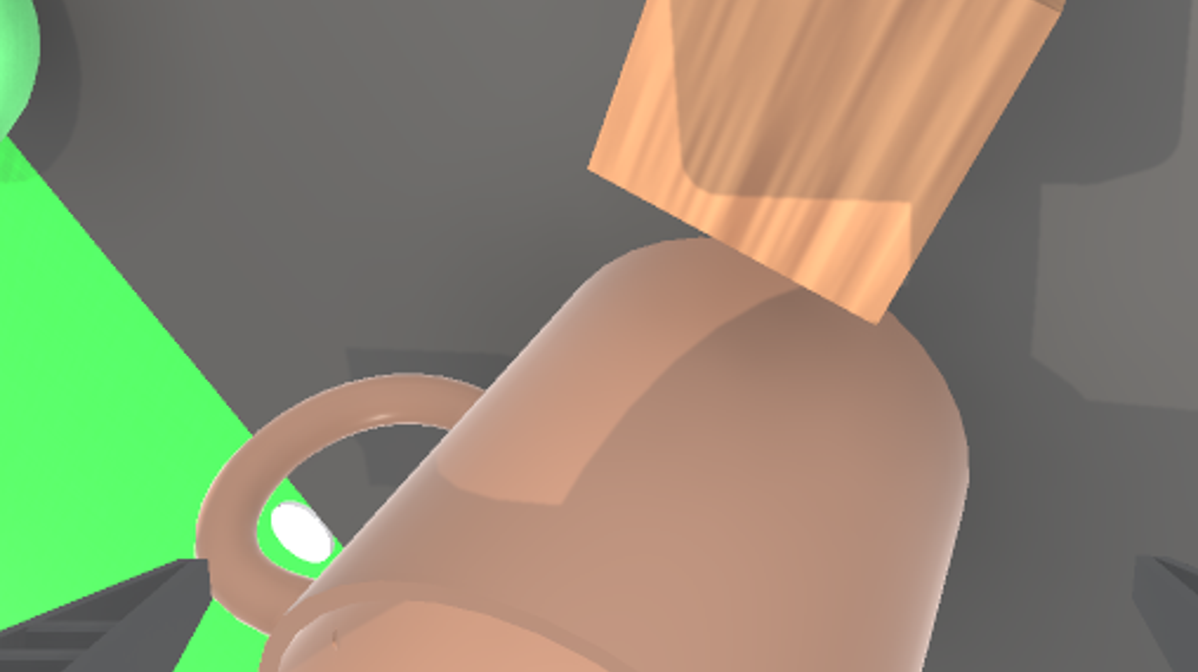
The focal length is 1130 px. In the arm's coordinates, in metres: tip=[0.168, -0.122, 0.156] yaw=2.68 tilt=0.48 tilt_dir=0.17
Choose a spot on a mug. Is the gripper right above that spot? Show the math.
Mug: at (633, 536)
Going straight down, the gripper lands at: (876, 197)
Gap right in the image ≈ -0.013 m
Gap up in the image ≈ -0.015 m
Image right, in the arm's axes = (cos(yaw), sin(yaw)) = (cos(2.68), sin(2.68)) = (-0.895, 0.445)
Image up, in the arm's axes = (-sin(yaw), cos(yaw)) = (-0.445, -0.895)
Move = gap right × image right + gap up × image up = -0.013 × (-0.895, 0.445) + (-0.015) × (-0.445, -0.895) = (0.018, 0.008) m
New position = tip + move = (0.168, -0.122) + (0.018, 0.008) = (0.186, -0.114) m
Length of the move = √(0.018² + 0.008²) = 0.01970 m
Lined up (within 0.02 m)? 0.01970 < 0.02, so yes
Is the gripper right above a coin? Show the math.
Coin: at (303, 531)
Going straight down, the gripper lands at: (876, 197)
Gap right in the image ≈ -0.147 m
Gap up in the image ≈ -0.131 m
Image right, in the arm's axes = (cos(yaw), sin(yaw)) = (cos(2.68), sin(2.68)) = (-0.895, 0.445)
Image up, in the arm's axes = (-sin(yaw), cos(yaw)) = (-0.445, -0.895)
Move = gap right × image right + gap up × image up = -0.147 × (-0.895, 0.445) + (-0.131) × (-0.445, -0.895) = (0.190, 0.052) m
New position = tip + move = (0.168, -0.122) + (0.190, 0.052) = (0.358, -0.070) m
Length of the move = √(0.190² + 0.052²) = 0.197 m
Lined up (within 0.02 m)? 0.197 ≥ 0.02, so no
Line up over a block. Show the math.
Block: at (831, 48)
Going straight down, the gripper lands at: (876, 197)
Gap right in the image ≈ 0.000 m
Gap up in the image ≈ 0.040 m
Image right, in the arm's axes = (cos(yaw), sin(yaw)) = (cos(2.68), sin(2.68)) = (-0.895, 0.445)
Image up, in the arm's axes = (-sin(yaw), cos(yaw)) = (-0.445, -0.895)
Move = gap right × image right + gap up × image up = 0.000 × (-0.895, 0.445) + 0.040 × (-0.445, -0.895) = (-0.018, -0.036) m
New position = tip + move = (0.168, -0.122) + (-0.018, -0.036) = (0.150, -0.158) m
Length of the move = √((-0.018)² + (-0.036)²) = 0.040 m
Lined up already (within 0.02 m)? 0.040 ≥ 0.02, so no
